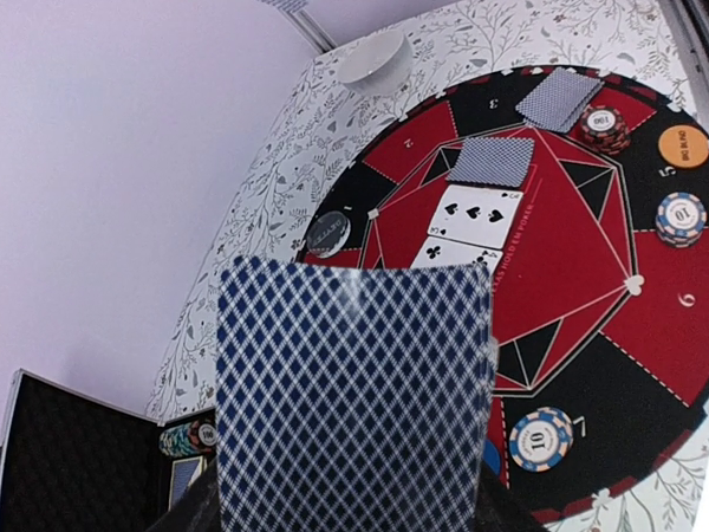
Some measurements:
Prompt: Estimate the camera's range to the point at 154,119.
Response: As far as I can tell, the point at 154,119 is 23.1 inches from the camera.

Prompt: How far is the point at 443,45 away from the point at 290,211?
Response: From the point at 443,45 to the point at 290,211 it is 13.7 inches.

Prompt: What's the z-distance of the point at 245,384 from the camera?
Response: From the viewpoint of this photo, the point at 245,384 is 2.9 inches away.

